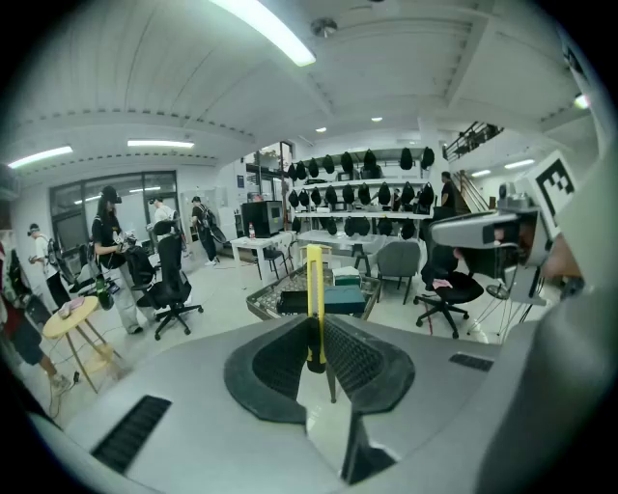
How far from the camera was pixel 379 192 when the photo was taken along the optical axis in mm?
1611

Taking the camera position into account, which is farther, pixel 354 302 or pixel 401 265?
pixel 401 265

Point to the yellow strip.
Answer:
[314, 300]

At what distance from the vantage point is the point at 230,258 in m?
3.431

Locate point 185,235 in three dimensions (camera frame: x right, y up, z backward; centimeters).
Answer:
(-362.3, 29.4, -343.5)

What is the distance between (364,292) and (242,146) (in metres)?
4.286

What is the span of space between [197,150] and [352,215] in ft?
13.735

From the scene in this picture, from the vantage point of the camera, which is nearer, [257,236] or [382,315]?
[382,315]

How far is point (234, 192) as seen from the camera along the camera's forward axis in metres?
4.585

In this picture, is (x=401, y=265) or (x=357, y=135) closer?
(x=401, y=265)

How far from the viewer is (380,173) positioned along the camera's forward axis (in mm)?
1730

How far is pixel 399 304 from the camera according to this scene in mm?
1545

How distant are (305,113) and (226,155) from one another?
9.492 ft

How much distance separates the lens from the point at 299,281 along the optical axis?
100.6cm

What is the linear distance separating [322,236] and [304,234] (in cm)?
35.5

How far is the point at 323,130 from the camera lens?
5939 millimetres

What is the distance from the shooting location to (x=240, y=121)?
82.67 inches

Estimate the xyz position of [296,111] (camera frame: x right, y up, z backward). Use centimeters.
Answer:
(-26.0, 239.9, -203.3)
